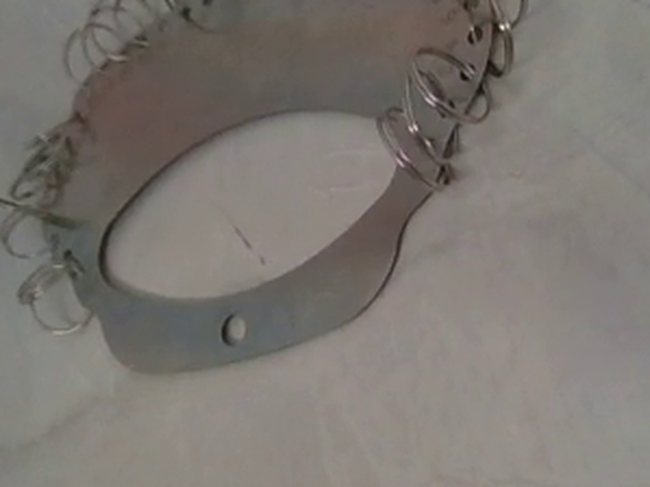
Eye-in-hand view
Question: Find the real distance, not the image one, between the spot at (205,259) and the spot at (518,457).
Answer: Somewhere around 117 mm.

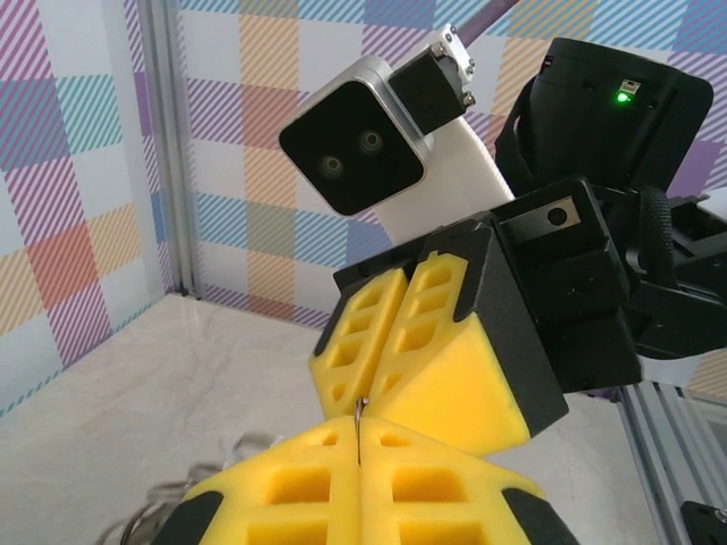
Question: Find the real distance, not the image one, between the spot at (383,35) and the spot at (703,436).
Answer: Somewhere around 647 mm.

